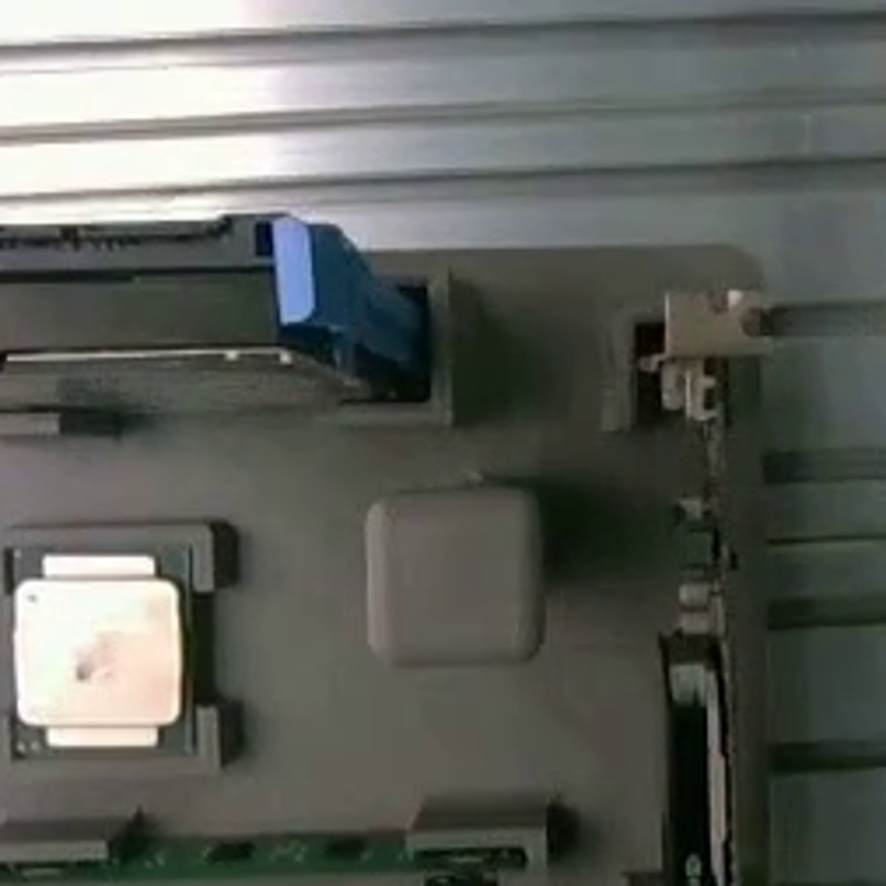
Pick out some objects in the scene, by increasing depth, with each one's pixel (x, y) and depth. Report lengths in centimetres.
gray square block: [453, 576]; 22.9 cm
CPU processor: [110, 625]; 34.9 cm

